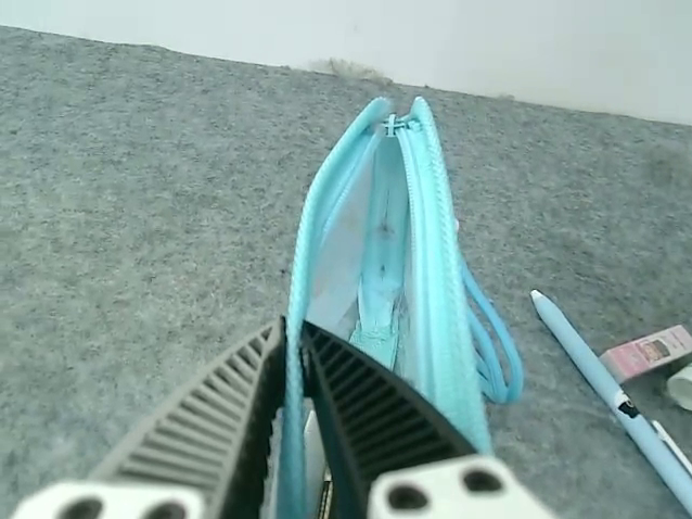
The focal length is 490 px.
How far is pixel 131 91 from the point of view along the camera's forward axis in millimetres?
508

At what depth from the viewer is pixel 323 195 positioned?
160mm

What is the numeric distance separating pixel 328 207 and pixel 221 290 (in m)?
0.221

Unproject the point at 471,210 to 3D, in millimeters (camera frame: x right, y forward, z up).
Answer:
(116, 455, 46)

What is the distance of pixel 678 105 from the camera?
1.930 feet

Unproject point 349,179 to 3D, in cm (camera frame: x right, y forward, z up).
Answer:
(0.1, 16.9, 2.7)

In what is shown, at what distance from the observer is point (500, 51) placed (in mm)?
560

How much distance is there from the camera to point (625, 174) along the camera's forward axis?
1.717ft

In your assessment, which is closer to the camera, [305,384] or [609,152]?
[305,384]

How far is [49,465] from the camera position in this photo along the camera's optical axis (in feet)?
0.896

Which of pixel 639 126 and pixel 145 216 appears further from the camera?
pixel 639 126

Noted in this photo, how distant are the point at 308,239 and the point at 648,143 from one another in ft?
1.835

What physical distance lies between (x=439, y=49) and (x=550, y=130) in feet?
0.511

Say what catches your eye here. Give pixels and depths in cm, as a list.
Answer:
- light blue pen (606, 391): 32.8 cm
- pink eraser (649, 351): 34.8 cm

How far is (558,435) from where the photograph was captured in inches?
12.38

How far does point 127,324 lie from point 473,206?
1.016 ft

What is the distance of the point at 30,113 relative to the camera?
456 millimetres

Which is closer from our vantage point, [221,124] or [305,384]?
[305,384]
